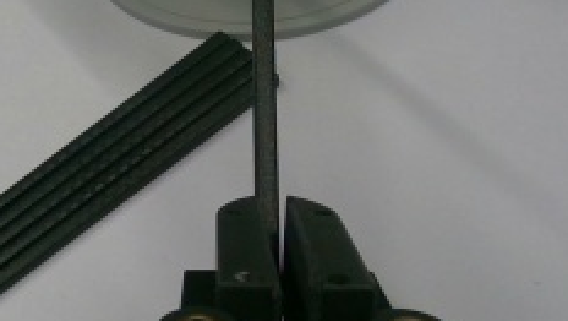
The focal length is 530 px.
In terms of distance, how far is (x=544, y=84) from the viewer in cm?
19.7

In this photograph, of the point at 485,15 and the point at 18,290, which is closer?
the point at 18,290

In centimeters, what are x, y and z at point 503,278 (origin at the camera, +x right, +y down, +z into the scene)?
(6.3, 3.4, 16.0)

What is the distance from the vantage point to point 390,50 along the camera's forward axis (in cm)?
20.5

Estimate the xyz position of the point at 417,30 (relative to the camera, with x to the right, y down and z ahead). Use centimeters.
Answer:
(4.9, -4.8, 21.0)

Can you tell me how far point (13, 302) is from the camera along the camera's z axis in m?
0.151

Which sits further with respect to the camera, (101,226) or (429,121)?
(429,121)

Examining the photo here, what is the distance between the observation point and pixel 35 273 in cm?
15.6

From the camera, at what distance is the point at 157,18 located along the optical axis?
0.208 m

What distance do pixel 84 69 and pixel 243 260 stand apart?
0.147 meters

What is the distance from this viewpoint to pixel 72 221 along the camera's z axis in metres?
0.161

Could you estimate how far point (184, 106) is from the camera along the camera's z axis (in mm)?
186

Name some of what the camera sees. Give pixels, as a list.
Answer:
- thin black rod [263,64]

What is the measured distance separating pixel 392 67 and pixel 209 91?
0.067m

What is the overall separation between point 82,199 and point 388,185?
0.099 m

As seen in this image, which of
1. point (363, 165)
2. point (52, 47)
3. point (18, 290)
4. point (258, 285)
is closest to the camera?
point (258, 285)

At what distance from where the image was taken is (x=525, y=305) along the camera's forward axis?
15.5 centimetres

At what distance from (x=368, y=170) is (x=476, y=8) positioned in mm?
85
